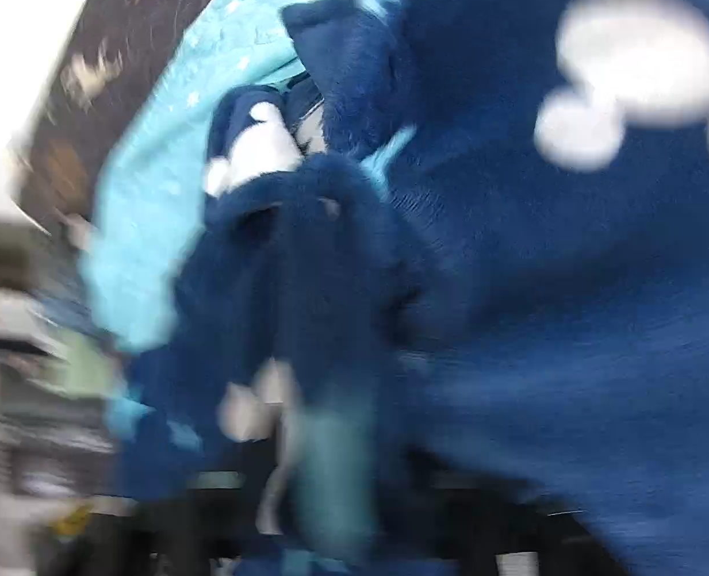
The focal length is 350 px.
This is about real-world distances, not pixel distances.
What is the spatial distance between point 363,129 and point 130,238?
2.379 feet

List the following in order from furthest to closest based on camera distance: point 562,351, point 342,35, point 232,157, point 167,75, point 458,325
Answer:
1. point 167,75
2. point 232,157
3. point 342,35
4. point 458,325
5. point 562,351

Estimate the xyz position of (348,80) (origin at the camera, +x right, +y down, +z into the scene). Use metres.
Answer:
(-0.001, -0.082, 0.123)

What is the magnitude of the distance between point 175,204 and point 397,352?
0.55 m

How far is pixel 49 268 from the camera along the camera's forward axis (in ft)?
2.70

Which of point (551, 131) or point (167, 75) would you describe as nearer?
point (551, 131)

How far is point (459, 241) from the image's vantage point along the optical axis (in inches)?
4.17

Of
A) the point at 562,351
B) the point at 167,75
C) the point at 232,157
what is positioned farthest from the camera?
the point at 167,75

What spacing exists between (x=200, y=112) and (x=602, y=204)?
52.8cm

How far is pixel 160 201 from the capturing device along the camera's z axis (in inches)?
22.21

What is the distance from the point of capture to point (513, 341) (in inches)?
3.51

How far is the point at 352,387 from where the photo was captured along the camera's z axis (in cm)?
10.8

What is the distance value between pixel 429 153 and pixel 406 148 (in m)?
0.01

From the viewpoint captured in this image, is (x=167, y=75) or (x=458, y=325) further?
(x=167, y=75)

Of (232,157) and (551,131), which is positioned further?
(232,157)

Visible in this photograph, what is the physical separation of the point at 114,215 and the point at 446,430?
920 millimetres

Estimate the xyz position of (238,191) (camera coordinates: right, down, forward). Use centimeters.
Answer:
(-5.6, -4.9, 16.5)

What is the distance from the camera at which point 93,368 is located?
3.043ft

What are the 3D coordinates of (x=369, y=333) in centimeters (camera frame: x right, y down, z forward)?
(0.5, 1.4, 11.3)

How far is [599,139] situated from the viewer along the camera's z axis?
0.08 m

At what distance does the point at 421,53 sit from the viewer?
0.12 meters

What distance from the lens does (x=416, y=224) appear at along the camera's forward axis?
116mm

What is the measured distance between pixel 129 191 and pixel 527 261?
0.81 meters
